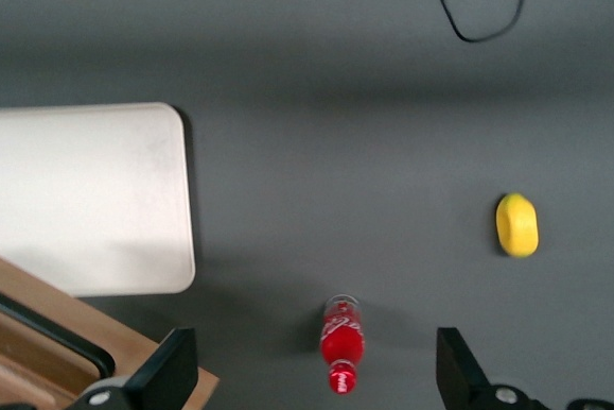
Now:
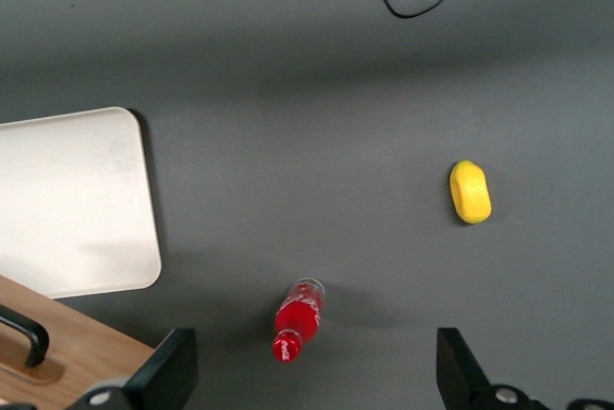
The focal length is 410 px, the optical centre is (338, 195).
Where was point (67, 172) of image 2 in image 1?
[100, 166]
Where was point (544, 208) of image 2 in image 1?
[584, 245]
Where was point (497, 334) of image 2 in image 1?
[525, 362]
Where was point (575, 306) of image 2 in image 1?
[601, 341]
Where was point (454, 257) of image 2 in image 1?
[491, 286]
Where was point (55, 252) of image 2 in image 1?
[82, 248]
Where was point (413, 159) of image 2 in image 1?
[462, 186]
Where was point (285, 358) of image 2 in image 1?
[342, 388]
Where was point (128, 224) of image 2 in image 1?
[163, 226]
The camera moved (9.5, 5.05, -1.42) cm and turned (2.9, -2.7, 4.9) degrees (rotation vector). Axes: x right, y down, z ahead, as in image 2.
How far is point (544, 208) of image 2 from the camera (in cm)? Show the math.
Same point in image 1: (584, 245)
Lens distortion: small
Corrected for the turn = (584, 245) rotated by (-2.9, 2.7, -4.9) degrees = (617, 245)
Shift in x = 617 − 544 = 73 px
Pixels from centre = 617 − 338 = 279 px
Depth = (focal length × move right − pixels from centre × move ahead) ÷ shift = (410 × 9.5 − 279 × (-1.42)) ÷ 73 = (3895 − (-396.18)) ÷ 73 = 4291.18 ÷ 73 = 58.8 cm
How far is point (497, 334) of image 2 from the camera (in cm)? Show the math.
Same point in image 1: (525, 362)
Lens distortion: small
Corrected for the turn = (525, 362) rotated by (-2.9, 2.7, -4.9) degrees = (569, 373)
Shift in x = 569 − 497 = 72 px
Pixels from centre = 569 − 338 = 231 px
Depth = (focal length × move right − pixels from centre × move ahead) ÷ shift = (410 × 9.5 − 231 × (-1.42)) ÷ 72 = (3895 − (-328.02)) ÷ 72 = 4223.02 ÷ 72 = 58.7 cm
